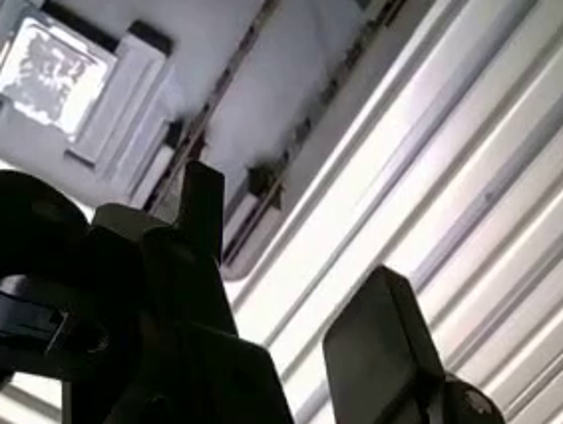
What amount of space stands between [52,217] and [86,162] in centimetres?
20.1

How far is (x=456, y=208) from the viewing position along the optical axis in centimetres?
32.8

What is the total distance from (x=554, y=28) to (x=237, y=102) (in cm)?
12.0

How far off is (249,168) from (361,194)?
0.156 feet

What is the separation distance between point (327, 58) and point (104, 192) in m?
0.101

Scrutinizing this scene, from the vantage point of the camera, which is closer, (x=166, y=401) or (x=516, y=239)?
(x=166, y=401)

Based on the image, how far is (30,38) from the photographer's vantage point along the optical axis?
0.923ft

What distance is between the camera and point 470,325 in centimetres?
35.0

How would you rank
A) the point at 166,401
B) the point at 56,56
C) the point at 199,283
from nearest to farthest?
1. the point at 166,401
2. the point at 199,283
3. the point at 56,56

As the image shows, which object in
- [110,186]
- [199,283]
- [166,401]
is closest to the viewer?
[166,401]

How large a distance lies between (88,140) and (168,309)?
0.691ft

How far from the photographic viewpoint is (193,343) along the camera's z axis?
0.300ft

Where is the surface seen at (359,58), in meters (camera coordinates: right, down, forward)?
(0.028, -0.055, 0.296)

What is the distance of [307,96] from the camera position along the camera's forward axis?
0.991 ft

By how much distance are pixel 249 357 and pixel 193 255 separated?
0.026 metres

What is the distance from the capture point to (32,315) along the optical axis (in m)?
0.098

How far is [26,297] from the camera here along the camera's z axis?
0.319 feet

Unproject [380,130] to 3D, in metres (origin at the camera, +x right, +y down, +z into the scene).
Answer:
(0.039, -0.031, 0.315)

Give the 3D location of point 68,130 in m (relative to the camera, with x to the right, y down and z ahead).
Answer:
(-0.080, -0.030, 0.294)

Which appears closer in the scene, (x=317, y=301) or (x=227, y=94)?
(x=227, y=94)

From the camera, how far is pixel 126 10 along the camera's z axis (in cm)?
28.9

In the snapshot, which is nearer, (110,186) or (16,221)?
(16,221)

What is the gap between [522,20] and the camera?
0.299 meters
